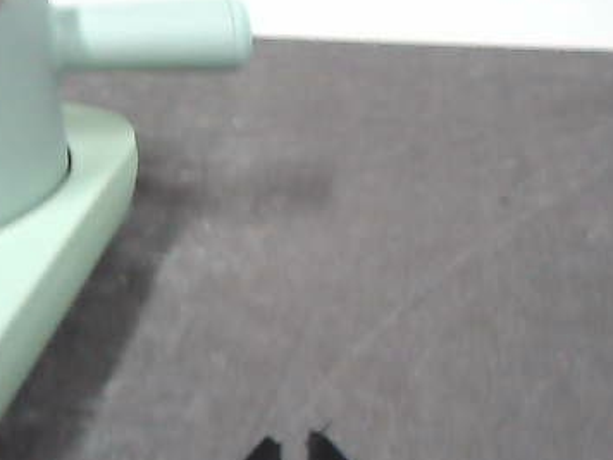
[INFO] depth to pixel (x=441, y=235) (inches): 16.4
[INFO] farther of pixel (x=334, y=16) and pixel (x=374, y=243): pixel (x=334, y=16)
[INFO] closer to viewer pixel (x=131, y=173) vs pixel (x=593, y=440): pixel (x=593, y=440)
[INFO] distance pixel (x=205, y=393) to pixel (x=131, y=173) (inches): 4.8
[INFO] line length pixel (x=593, y=440) to pixel (x=145, y=421) (inches): 6.6
[INFO] range to pixel (x=145, y=421) (inches): 11.4
[INFO] pixel (x=205, y=393) distance from viewpoint (inches): 12.0
